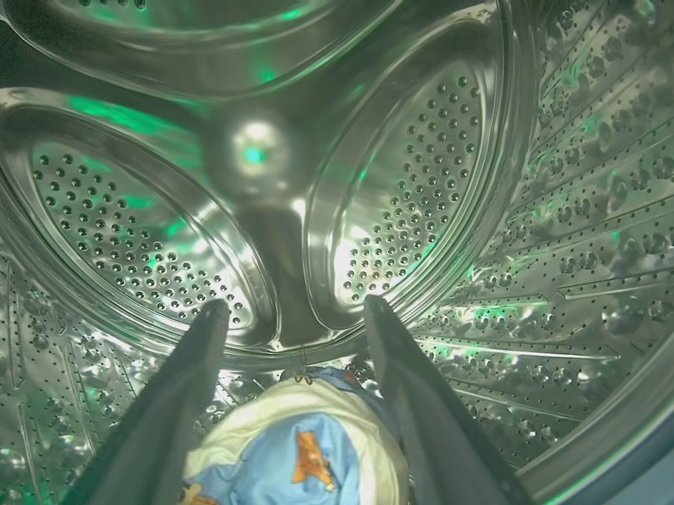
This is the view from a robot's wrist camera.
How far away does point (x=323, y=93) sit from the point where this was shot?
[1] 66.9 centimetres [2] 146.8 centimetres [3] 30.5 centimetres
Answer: 3
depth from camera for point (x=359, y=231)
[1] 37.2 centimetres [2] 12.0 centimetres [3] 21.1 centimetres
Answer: 1
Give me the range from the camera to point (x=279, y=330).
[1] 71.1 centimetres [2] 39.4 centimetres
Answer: 2
